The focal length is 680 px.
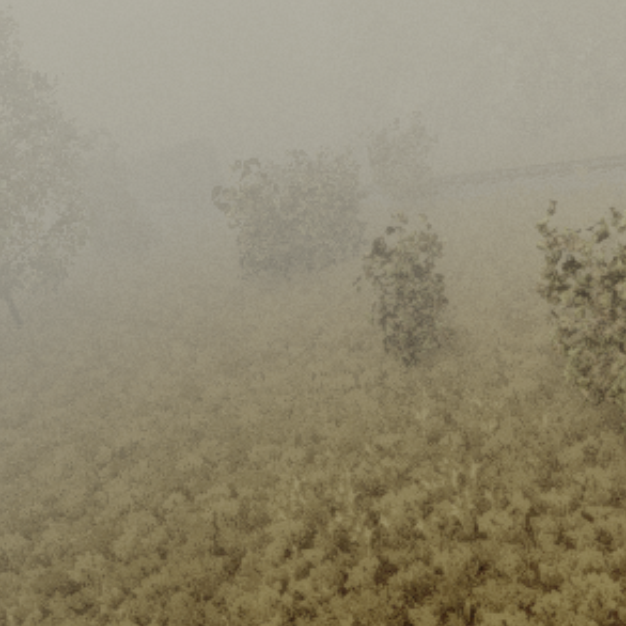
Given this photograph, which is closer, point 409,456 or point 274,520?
point 274,520

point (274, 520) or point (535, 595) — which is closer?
point (535, 595)

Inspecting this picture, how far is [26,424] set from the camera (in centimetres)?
2090

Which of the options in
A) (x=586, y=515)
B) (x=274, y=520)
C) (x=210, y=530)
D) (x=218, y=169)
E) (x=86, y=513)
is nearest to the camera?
(x=586, y=515)

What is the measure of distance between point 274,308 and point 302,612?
1606cm

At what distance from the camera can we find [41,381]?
26.0 metres

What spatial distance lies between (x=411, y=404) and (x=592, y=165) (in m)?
20.3

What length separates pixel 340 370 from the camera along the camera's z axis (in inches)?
696

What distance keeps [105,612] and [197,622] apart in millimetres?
1837

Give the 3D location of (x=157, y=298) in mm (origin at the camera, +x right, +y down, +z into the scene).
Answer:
(-6600, -397, 32605)

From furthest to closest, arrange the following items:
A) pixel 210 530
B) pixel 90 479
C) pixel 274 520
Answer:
pixel 90 479
pixel 210 530
pixel 274 520

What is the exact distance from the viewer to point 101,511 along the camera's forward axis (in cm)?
1421

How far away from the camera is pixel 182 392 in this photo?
61.3 ft

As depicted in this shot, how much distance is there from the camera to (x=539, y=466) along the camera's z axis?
10.2 meters

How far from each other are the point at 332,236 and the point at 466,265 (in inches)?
268

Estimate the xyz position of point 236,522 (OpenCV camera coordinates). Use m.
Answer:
(-1.38, 3.90, 12.62)

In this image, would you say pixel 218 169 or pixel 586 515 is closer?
pixel 586 515

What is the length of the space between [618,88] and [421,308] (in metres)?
25.1

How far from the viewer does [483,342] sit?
16328 mm
